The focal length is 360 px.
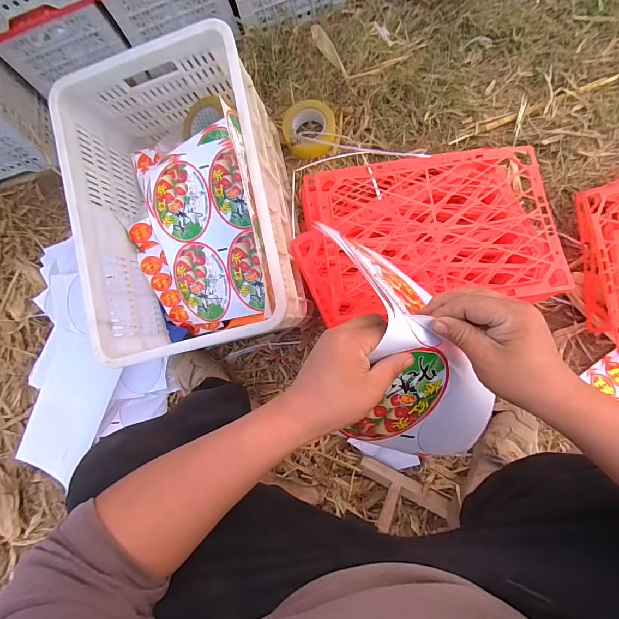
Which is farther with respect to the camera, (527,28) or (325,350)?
(527,28)

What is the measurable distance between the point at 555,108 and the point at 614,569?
2.703ft

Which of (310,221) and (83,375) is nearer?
(310,221)

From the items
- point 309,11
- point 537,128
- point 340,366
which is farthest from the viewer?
point 309,11

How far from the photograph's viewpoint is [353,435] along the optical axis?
1.443ft

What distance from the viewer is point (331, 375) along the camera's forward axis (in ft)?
1.032

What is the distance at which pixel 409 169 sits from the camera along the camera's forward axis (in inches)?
27.76

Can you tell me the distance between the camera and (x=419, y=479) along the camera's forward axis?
0.766 metres

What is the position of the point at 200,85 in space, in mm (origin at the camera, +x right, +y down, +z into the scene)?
(-213, -442, 700)

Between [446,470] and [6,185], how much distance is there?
1.330 m

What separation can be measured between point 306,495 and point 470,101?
2.999 feet

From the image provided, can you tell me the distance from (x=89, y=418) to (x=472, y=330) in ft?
3.310

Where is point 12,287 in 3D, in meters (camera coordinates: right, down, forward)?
(-0.768, -0.058, 0.924)

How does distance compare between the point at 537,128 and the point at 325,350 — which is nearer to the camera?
the point at 325,350

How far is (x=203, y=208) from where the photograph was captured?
70.3 centimetres

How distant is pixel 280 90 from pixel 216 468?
88.2 cm

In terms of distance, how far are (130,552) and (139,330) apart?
0.514 metres

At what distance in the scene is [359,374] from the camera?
31.7cm

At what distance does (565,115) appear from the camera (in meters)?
0.743

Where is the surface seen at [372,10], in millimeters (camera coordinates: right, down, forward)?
(148, -704, 835)

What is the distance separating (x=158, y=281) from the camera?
0.765m

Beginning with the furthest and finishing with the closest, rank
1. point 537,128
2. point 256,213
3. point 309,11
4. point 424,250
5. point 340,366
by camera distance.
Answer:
point 309,11 > point 537,128 > point 424,250 > point 256,213 > point 340,366

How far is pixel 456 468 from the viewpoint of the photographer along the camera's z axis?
754 mm
